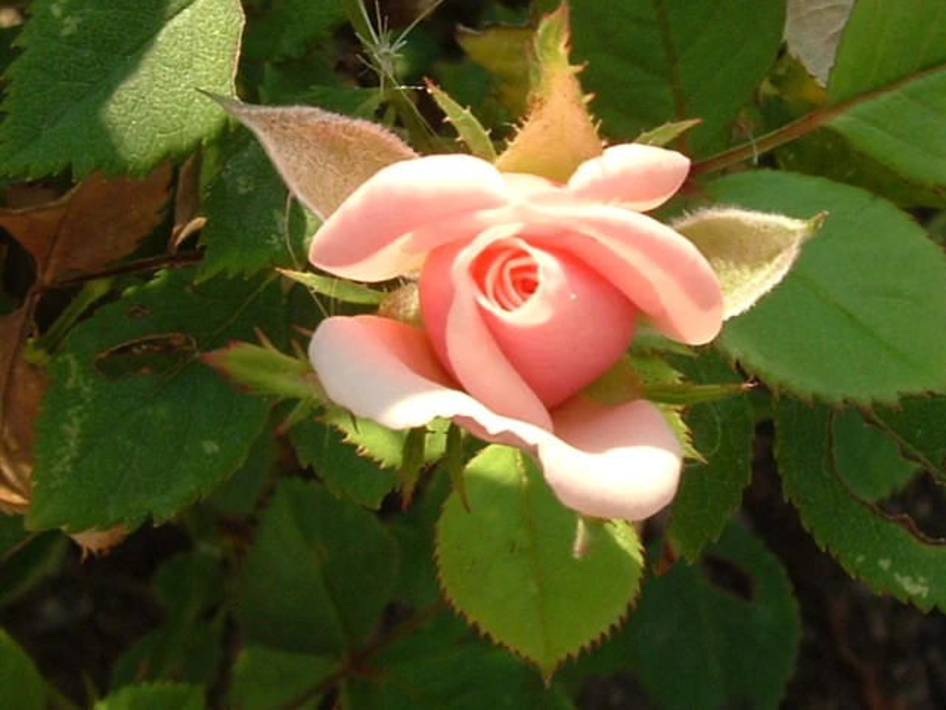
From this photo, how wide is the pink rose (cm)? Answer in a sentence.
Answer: The width across the pink rose works out to 4.3 centimetres.
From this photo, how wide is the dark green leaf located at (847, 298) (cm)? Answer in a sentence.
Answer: The width across the dark green leaf located at (847, 298) works out to 2.9 centimetres.
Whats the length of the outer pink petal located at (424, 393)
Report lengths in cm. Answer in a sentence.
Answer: The physical length of the outer pink petal located at (424, 393) comes to roughly 4.1 centimetres.
